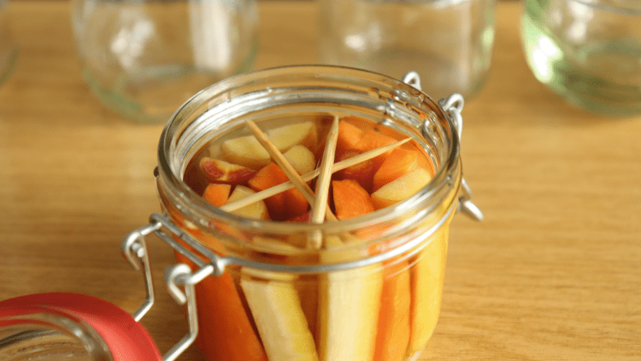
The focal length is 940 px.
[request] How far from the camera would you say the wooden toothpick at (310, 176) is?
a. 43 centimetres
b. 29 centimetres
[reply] b
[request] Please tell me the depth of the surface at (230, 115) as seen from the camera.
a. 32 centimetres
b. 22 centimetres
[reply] a
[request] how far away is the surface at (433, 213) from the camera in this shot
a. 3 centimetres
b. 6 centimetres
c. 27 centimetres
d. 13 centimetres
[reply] c
